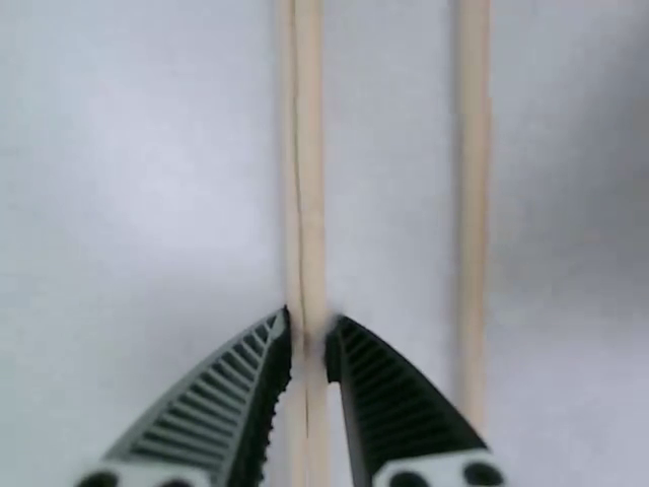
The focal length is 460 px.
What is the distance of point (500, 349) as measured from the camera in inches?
5.45

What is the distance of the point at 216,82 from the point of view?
0.113 m

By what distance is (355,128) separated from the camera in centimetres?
12.0

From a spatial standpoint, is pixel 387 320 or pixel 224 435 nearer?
pixel 224 435

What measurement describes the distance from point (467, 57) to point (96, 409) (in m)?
0.153

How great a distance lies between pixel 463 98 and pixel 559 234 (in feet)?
0.146

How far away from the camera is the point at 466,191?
0.123 m

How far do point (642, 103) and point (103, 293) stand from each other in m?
0.149

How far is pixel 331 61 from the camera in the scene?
11.4 centimetres

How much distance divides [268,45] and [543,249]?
0.291 feet

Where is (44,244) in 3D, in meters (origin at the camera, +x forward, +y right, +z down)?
(0.129, -0.076, 0.001)

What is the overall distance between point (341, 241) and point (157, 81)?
6.3 cm

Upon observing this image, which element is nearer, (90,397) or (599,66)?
(599,66)

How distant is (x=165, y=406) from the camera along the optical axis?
0.309 ft

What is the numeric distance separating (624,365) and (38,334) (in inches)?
6.96

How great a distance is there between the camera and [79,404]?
15.2 centimetres

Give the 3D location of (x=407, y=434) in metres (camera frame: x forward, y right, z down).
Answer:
(0.090, 0.018, 0.038)

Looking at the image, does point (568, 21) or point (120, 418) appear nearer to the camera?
point (568, 21)

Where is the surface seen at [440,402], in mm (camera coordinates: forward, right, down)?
(96, 26, 34)

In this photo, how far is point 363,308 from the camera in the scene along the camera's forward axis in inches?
5.43

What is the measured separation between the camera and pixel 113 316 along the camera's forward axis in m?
0.138
